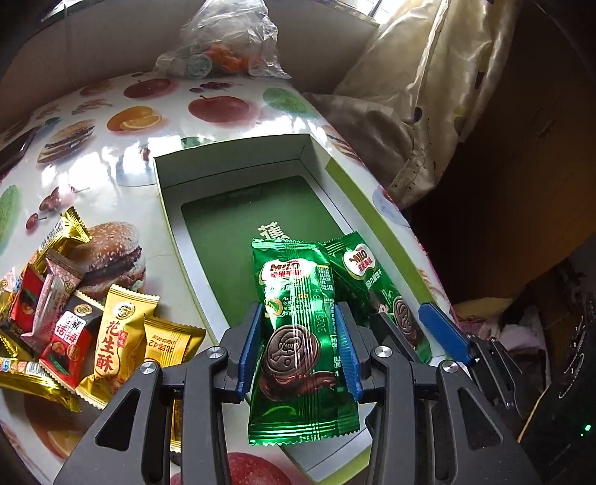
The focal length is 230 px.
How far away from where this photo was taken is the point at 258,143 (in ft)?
0.601

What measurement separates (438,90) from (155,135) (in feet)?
1.889

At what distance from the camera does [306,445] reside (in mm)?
109

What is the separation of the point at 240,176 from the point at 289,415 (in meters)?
0.185

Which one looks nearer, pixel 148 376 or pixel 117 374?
pixel 148 376

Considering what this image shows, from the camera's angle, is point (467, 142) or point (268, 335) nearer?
point (268, 335)

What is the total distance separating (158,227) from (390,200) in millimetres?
240

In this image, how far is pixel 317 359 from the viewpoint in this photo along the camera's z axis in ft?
0.336

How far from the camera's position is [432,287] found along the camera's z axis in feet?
0.677

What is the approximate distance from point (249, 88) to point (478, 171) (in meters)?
0.712

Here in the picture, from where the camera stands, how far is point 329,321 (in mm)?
112

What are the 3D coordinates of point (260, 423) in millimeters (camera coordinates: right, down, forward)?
(-17, 83, 86)

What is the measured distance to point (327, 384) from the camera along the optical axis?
3.82 inches

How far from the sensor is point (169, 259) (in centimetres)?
14.3

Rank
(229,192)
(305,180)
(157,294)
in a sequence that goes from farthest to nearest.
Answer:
(305,180) → (229,192) → (157,294)

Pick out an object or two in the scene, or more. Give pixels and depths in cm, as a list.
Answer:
- green box (231, 179): 19.0 cm

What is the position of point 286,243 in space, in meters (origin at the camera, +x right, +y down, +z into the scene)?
(-0.006, -0.004, 0.134)

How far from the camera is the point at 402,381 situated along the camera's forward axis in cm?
6.0
